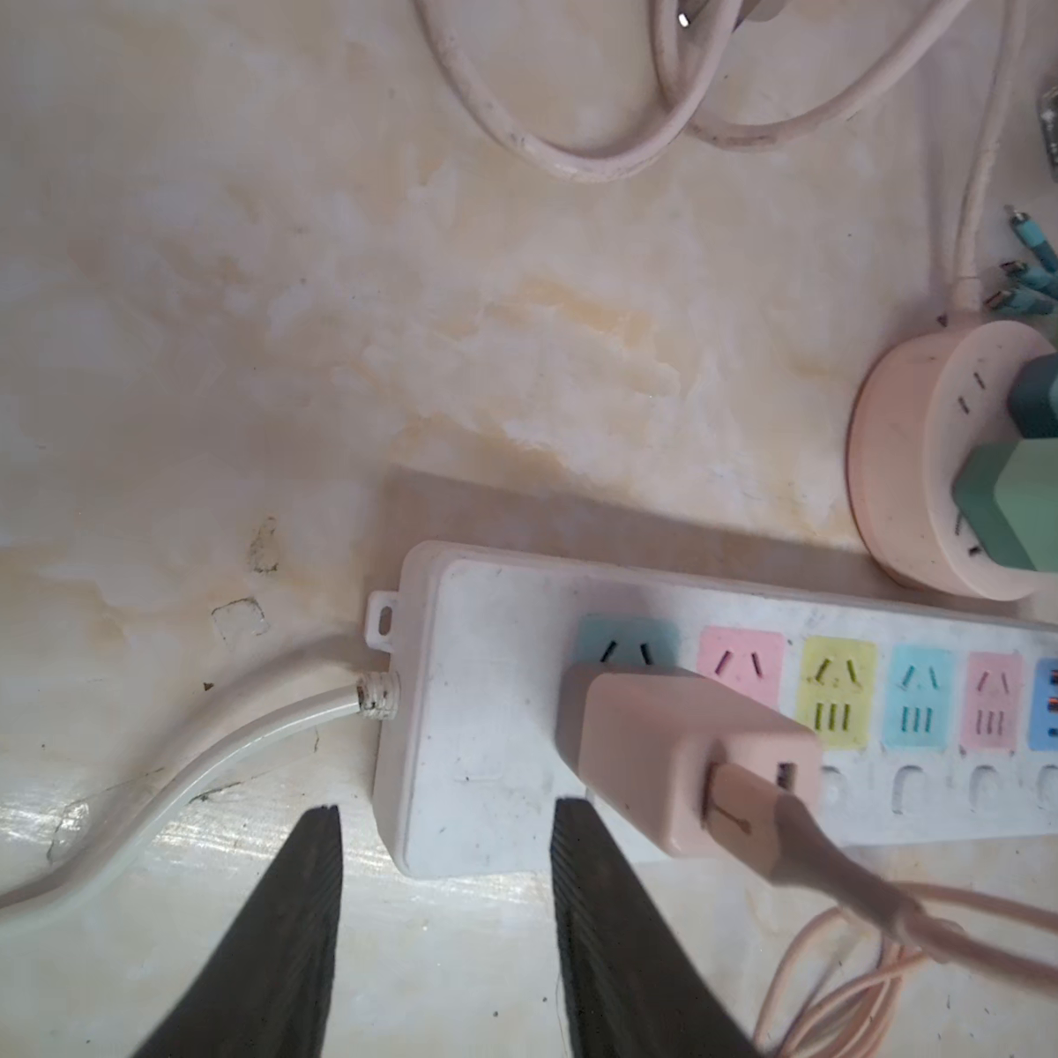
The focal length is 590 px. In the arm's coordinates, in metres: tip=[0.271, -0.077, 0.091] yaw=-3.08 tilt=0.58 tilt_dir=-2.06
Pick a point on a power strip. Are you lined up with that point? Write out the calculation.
Power strip: at (485, 733)
Going straight down, the gripper lands at: (357, 717)
Offset right in the image ≈ 0.031 m
Offset up in the image ≈ -0.004 m
Image right, in the arm's axes = (cos(yaw), sin(yaw)) = (cos(-3.08), sin(-3.08)) = (-0.998, -0.062)
Image up, in the arm's axes = (-sin(yaw), cos(yaw)) = (0.062, -0.998)
Move = offset right × image right + offset up × image up = 0.031 × (-0.998, -0.062) + (-0.004) × (0.062, -0.998) = (-0.031, 0.002) m
Target = tip + move = (0.271, -0.077) + (-0.031, 0.002) = (0.240, -0.075) m
Length of the move = √((-0.031)² + 0.002²) = 0.031 m
Lined up (within 0.02 m)? 0.031 ≥ 0.02, so no
